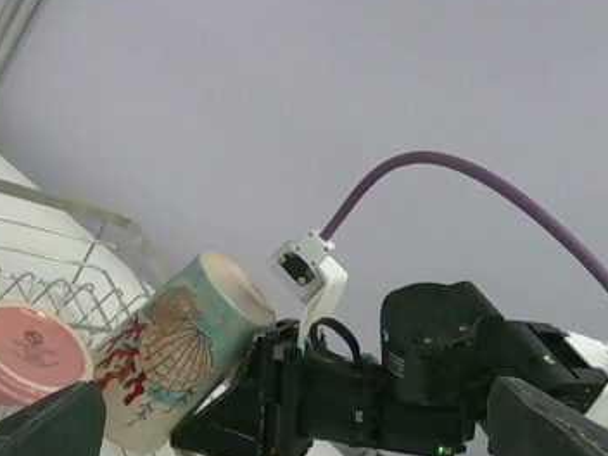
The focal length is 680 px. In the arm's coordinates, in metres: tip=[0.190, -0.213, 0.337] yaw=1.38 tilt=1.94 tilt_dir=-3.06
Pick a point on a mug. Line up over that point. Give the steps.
Mug: pixel (173, 351)
Where the gripper would land: below the picture
Error right in the picture ≈ 0.006 m
Error up in the picture ≈ 0.276 m
Picture right, in the arm's axes = (cos(yaw), sin(yaw)) = (cos(1.38), sin(1.38)) = (0.190, 0.982)
Picture up, in the arm's axes = (-sin(yaw), cos(yaw)) = (-0.982, 0.190)
Move = error right · picture right + error up · picture up = 0.006 · (0.190, 0.982) + 0.276 · (-0.982, 0.190) = (-0.270, 0.058) m
New position = tip + move = (0.190, -0.213) + (-0.270, 0.058) = (-0.080, -0.155) m
Length of the move = √((-0.270)² + 0.058²) = 0.276 m
Lined up before moving (within 0.02 m)? 0.276 ≥ 0.02, so no
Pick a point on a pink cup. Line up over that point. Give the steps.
Pink cup: pixel (9, 353)
Where the gripper would land: below the picture
Error right in the picture ≈ -0.079 m
Error up in the picture ≈ 0.210 m
Picture right, in the arm's axes = (cos(yaw), sin(yaw)) = (cos(1.38), sin(1.38)) = (0.190, 0.982)
Picture up, in the arm's axes = (-sin(yaw), cos(yaw)) = (-0.982, 0.190)
Move = error right · picture right + error up · picture up = -0.079 · (0.190, 0.982) + 0.210 · (-0.982, 0.190) = (-0.221, -0.038) m
New position = tip + move = (0.190, -0.213) + (-0.221, -0.038) = (-0.031, -0.251) m
Length of the move = √((-0.221)² + (-0.038)²) = 0.224 m
Lined up before moving (within 0.02 m)? 0.224 ≥ 0.02, so no
